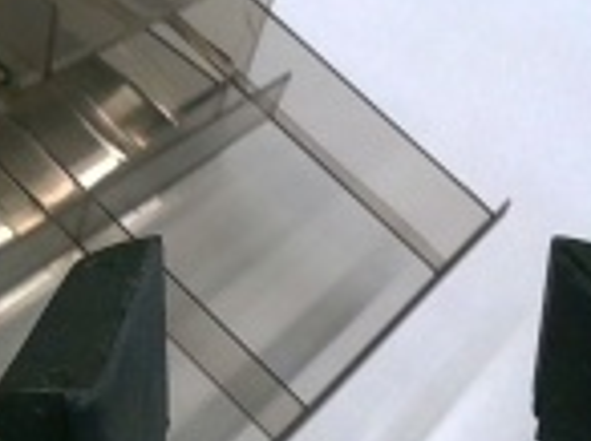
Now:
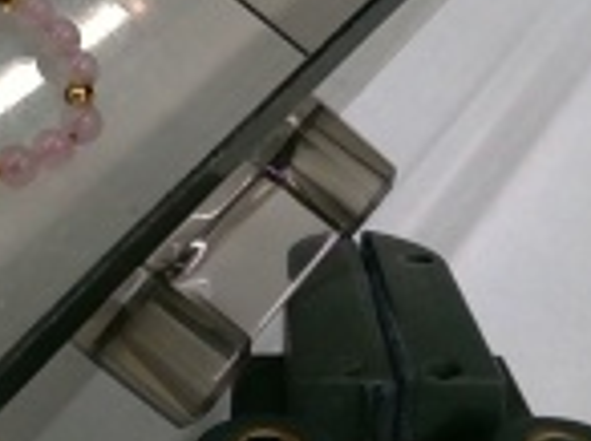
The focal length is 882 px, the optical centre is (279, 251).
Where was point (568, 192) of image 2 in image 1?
out of view
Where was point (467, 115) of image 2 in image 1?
[368, 431]
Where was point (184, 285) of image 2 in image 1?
out of view
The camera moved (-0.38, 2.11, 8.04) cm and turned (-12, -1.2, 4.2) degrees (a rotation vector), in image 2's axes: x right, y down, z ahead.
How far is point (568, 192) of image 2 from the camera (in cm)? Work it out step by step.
Match in image 1: out of view, so can't triangulate
Estimated depth ≈ 15.9 cm
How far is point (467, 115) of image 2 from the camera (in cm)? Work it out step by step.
Match in image 1: (368, 431)
Lens distortion: small
Corrected for the turn = (368, 431) rotated by (12, 1.2, -4.2) degrees = (391, 237)
Parallax in y = 237 − 115 = 122 px
Pixels from centre = 237 − 251 = -14 px
Depth = (focal length × move down − pixels from centre × move ahead) ÷ parallax = (882 × 2.11 − (-14) × 8.04) ÷ 122 = (1861.02 − (-112.56)) ÷ 122 = 1973.58 ÷ 122 = 16.2 cm
